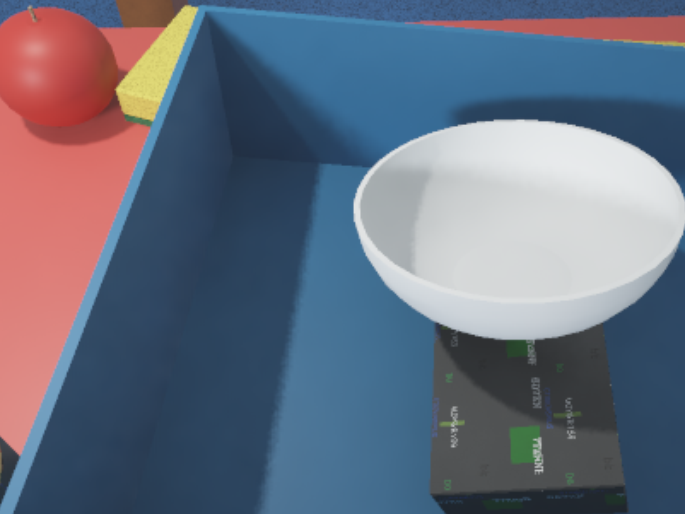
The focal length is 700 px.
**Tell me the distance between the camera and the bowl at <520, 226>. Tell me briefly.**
Around 39.2 cm.

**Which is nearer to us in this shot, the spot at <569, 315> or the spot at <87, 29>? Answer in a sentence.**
That would be the spot at <569, 315>.

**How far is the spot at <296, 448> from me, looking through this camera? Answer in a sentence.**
It's roughly 37.5 cm from the lens.

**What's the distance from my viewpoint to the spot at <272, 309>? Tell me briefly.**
About 42.8 cm.

